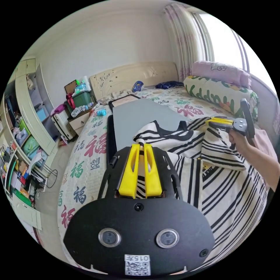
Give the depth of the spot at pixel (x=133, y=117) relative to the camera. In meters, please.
Around 0.851 meters.

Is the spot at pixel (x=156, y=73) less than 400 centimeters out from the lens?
Yes.

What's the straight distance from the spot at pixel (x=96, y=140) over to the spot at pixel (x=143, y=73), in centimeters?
Around 250.1 centimeters.

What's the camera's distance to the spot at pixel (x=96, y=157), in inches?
Around 21.3 inches.

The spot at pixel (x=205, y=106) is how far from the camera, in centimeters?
Around 83.8 centimeters.

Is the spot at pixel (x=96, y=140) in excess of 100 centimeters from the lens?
No.

